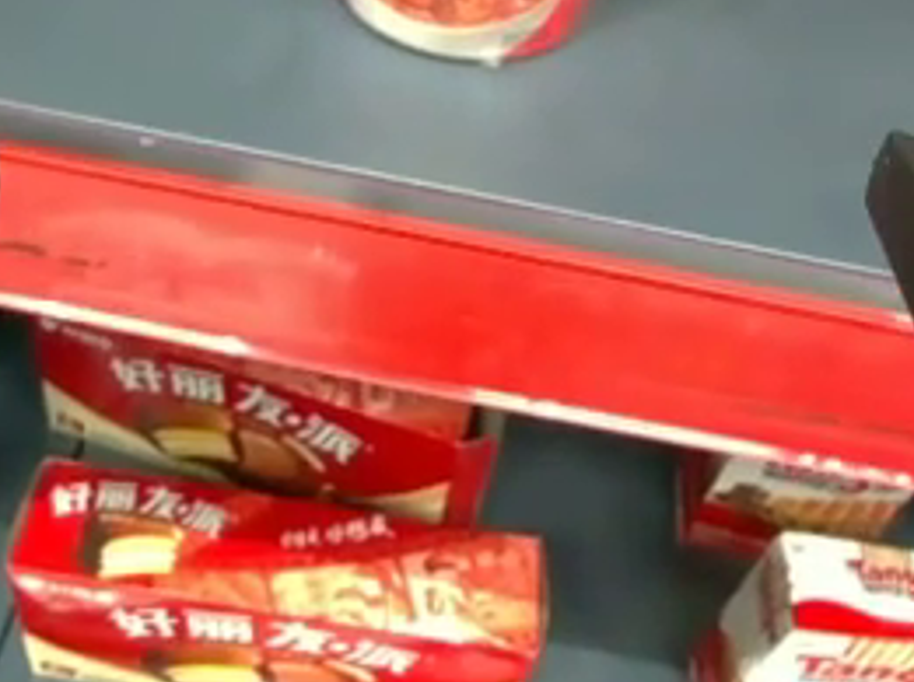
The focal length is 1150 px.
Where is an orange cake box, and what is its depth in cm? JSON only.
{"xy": [211, 592], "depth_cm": 53.8}
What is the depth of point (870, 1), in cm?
33.8
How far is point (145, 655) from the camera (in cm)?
58.1
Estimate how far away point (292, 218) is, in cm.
26.8
